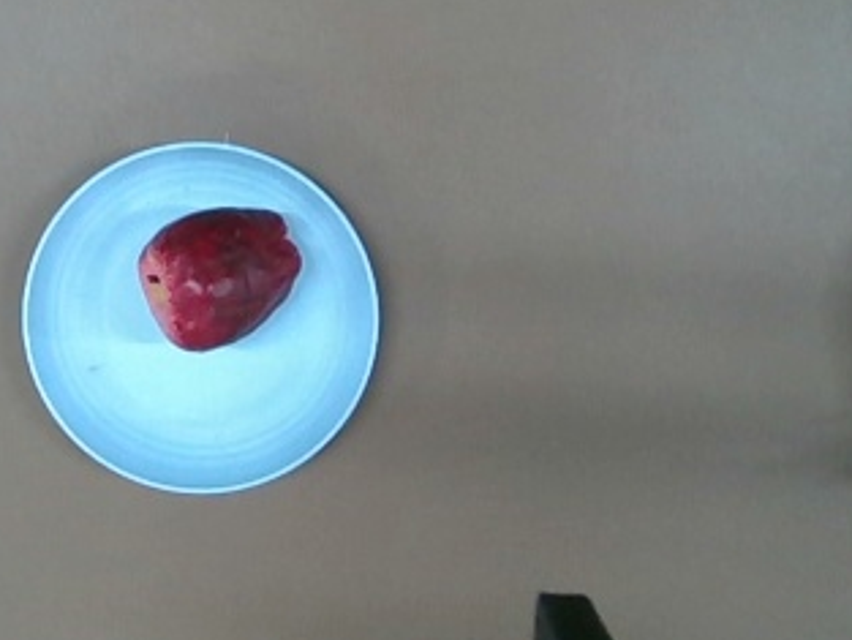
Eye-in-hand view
Depth reading at the apple?
A. 309 millimetres B. 524 millimetres
=> B
Tell me the width of the apple in the real world.
A. 86 millimetres B. 185 millimetres C. 398 millimetres
=> A
